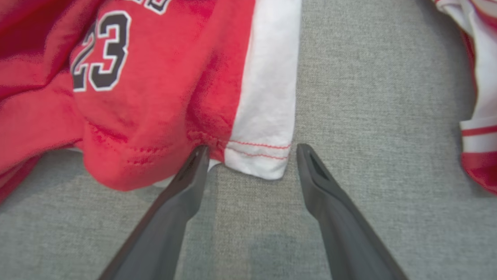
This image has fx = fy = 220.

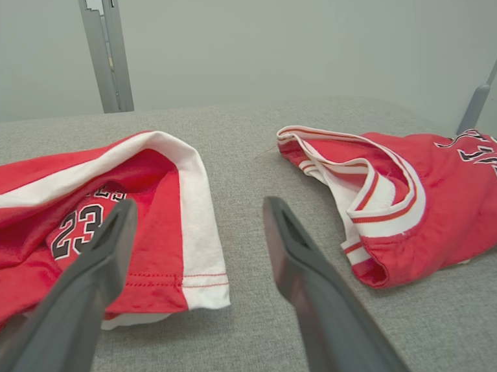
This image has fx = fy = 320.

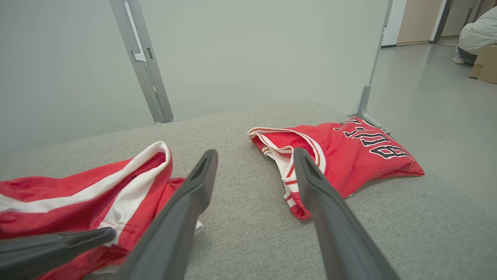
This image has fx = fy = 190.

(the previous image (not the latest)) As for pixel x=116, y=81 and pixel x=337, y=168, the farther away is pixel x=116, y=81.
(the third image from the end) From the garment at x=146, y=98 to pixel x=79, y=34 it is 0.051 meters.
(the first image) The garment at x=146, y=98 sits 0.073 meters from the camera.
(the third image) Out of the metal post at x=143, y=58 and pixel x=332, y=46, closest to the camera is the metal post at x=143, y=58.
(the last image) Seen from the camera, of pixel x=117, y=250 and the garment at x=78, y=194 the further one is the garment at x=78, y=194.
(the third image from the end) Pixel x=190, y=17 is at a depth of 0.078 meters.
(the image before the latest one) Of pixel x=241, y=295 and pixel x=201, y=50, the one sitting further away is pixel x=201, y=50.
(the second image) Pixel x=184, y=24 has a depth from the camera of 0.658 meters.
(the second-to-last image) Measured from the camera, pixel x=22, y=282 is 0.159 meters away.
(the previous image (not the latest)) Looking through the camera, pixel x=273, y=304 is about 0.199 meters away.
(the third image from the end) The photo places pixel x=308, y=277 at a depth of 0.100 meters.
